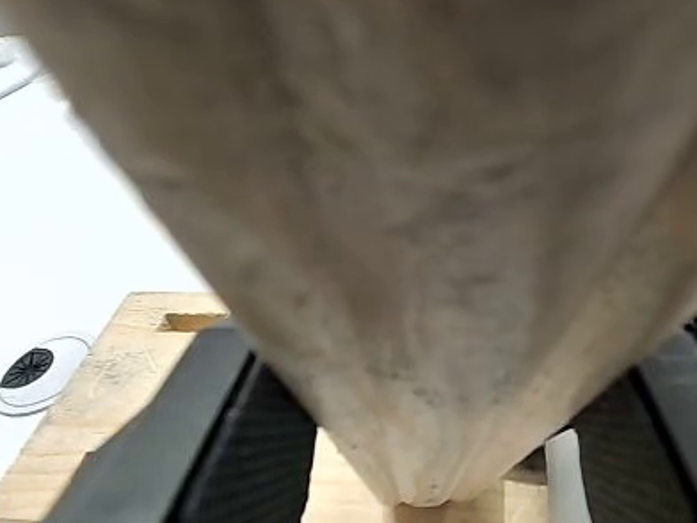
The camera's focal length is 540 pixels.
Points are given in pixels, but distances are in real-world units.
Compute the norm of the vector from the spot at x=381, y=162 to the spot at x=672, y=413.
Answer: Roughly 4.4 centimeters
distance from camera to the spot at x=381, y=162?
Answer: Roughly 4.3 centimeters
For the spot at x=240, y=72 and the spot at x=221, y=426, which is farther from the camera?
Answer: The spot at x=221, y=426
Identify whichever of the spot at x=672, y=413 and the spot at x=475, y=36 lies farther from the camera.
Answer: The spot at x=672, y=413
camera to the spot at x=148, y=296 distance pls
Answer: Roughly 27.0 centimeters
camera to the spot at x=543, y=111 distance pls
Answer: Roughly 3.8 centimeters
